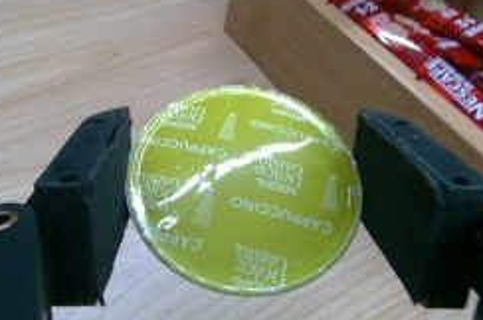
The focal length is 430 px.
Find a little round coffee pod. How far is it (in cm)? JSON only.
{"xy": [244, 182], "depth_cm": 8.3}
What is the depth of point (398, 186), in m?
0.077
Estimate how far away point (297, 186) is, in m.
0.084
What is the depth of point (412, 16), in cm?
25.4
